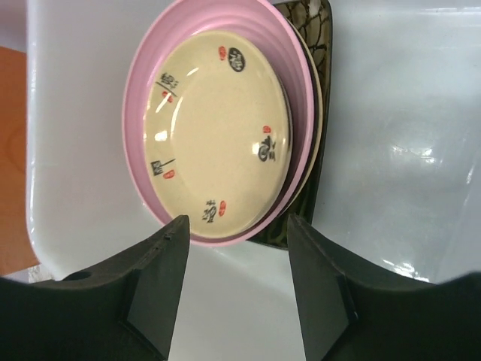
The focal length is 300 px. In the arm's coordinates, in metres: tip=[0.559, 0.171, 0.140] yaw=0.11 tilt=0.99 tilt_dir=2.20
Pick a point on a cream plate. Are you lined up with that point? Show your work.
Cream plate: at (218, 146)
Spot straight below the gripper: (311, 204)
Gap right in the image ≈ -0.063 m
Gap up in the image ≈ 0.043 m
Image right, in the arm's axes = (cos(yaw), sin(yaw)) = (cos(0.11), sin(0.11)) = (0.994, 0.110)
Image up, in the arm's axes = (-sin(yaw), cos(yaw)) = (-0.110, 0.994)
Move = gap right × image right + gap up × image up = -0.063 × (0.994, 0.110) + 0.043 × (-0.110, 0.994) = (-0.067, 0.036) m
New position = tip + move = (0.559, 0.171) + (-0.067, 0.036) = (0.492, 0.207) m
Length of the move = √((-0.067)² + 0.036²) = 0.076 m
Lined up (within 0.02 m)? 0.076 ≥ 0.02, so no
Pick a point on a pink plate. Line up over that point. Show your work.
Pink plate: at (254, 19)
Spot straight below the gripper: (311, 204)
Gap right in the image ≈ -0.027 m
Gap up in the image ≈ 0.128 m
Image right, in the arm's axes = (cos(yaw), sin(yaw)) = (cos(0.11), sin(0.11)) = (0.994, 0.110)
Image up, in the arm's axes = (-sin(yaw), cos(yaw)) = (-0.110, 0.994)
Move = gap right × image right + gap up × image up = -0.027 × (0.994, 0.110) + 0.128 × (-0.110, 0.994) = (-0.041, 0.124) m
New position = tip + move = (0.559, 0.171) + (-0.041, 0.124) = (0.518, 0.295) m
Length of the move = √((-0.041)² + 0.124²) = 0.131 m
Lined up before moving (within 0.02 m)? 0.131 ≥ 0.02, so no
